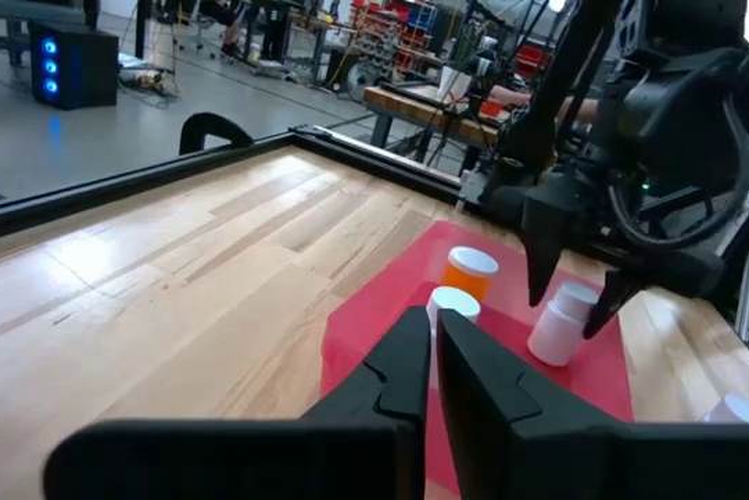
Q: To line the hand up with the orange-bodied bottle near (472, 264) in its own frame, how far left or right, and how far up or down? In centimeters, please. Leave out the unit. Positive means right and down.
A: (5.4, 8.4)
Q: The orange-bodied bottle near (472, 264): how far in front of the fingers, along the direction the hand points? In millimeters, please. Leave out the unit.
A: 264
